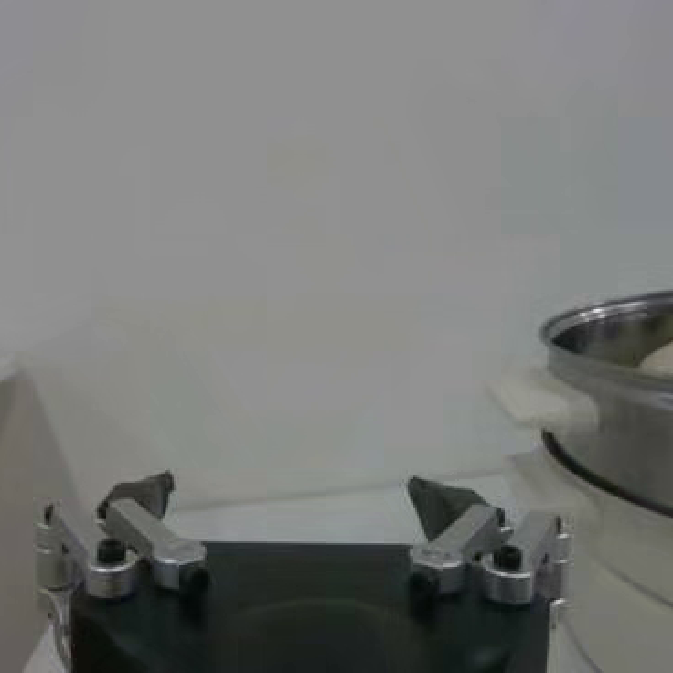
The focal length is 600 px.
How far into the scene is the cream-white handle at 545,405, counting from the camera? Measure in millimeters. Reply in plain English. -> The cream-white handle at 545,405 has a depth from the camera of 354 mm.
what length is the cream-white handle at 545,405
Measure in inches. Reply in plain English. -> The longest measurement of the cream-white handle at 545,405 is around 2.6 in.
